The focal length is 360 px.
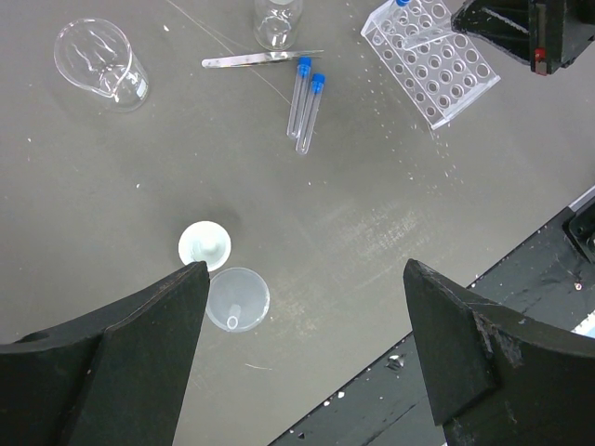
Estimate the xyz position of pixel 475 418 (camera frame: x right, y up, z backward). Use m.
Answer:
(0.041, -0.047, -0.086)

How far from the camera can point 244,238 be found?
0.37m

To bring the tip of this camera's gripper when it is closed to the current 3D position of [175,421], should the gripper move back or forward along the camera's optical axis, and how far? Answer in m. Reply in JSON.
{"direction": "back", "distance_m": 0.036}

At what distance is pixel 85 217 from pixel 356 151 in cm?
27.7

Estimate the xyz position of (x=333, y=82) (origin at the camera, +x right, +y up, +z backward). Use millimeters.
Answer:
(33, 150, -384)

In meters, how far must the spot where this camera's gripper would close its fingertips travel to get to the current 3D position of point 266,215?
0.23

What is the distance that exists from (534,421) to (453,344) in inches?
1.28

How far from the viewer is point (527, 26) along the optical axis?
0.772ft

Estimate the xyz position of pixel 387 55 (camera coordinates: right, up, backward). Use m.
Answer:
(0.093, 0.184, -0.394)

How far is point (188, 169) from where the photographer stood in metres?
0.36

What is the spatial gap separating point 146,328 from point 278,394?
310 millimetres

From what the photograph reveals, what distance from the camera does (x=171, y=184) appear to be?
357 millimetres

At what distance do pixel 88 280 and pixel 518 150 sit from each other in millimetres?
478

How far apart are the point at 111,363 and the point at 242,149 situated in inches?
12.21

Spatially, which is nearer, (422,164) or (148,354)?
(148,354)

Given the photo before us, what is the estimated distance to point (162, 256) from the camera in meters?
0.35

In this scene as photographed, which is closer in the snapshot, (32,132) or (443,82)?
(32,132)

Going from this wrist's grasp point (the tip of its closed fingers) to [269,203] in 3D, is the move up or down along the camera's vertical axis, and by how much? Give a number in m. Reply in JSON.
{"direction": "up", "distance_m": 0.039}

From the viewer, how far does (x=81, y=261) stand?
1.124 ft

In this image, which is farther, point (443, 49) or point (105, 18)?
point (443, 49)

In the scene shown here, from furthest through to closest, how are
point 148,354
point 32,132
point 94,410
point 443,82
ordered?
point 443,82 > point 32,132 > point 148,354 > point 94,410

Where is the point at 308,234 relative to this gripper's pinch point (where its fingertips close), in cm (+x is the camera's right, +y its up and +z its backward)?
(0.5, 0.8, -22.6)

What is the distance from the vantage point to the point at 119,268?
1.140 ft

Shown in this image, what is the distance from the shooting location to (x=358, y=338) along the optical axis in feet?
1.25

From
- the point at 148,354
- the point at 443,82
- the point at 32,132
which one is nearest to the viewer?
the point at 148,354

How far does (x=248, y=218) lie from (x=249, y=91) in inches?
5.13

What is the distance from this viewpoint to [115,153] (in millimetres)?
350
